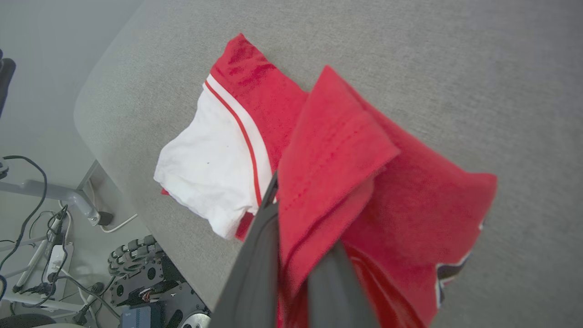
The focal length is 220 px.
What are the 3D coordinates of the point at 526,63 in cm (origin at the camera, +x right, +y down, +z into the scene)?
(18.0, -7.4, 15.8)

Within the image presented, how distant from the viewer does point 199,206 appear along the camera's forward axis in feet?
0.65

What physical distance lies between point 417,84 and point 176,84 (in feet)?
0.97

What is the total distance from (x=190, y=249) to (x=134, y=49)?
1.284 feet

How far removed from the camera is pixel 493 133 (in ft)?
0.49

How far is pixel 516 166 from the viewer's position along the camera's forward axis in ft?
0.46

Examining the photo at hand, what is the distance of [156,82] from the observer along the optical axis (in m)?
0.33

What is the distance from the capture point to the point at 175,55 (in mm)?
335

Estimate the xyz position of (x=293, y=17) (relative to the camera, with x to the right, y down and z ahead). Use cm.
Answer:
(0.4, -17.2, 26.6)

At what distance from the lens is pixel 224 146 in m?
0.21

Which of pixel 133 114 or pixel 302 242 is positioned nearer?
pixel 302 242

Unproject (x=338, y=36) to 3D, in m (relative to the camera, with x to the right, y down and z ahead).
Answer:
(0.051, -0.130, 0.230)

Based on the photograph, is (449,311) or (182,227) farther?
(182,227)

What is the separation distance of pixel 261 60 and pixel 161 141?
173 mm

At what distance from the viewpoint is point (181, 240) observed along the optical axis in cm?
24.1

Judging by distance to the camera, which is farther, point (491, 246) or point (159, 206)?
point (159, 206)

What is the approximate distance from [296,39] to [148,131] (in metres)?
0.24

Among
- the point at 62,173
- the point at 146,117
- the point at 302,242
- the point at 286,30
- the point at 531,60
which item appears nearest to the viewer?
the point at 302,242

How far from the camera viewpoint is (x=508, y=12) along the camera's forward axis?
0.584 feet

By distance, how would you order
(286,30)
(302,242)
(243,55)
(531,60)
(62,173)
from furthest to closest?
(62,173)
(286,30)
(243,55)
(531,60)
(302,242)

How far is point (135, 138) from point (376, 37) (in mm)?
340

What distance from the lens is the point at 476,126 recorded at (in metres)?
0.16

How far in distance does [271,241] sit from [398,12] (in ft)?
0.83
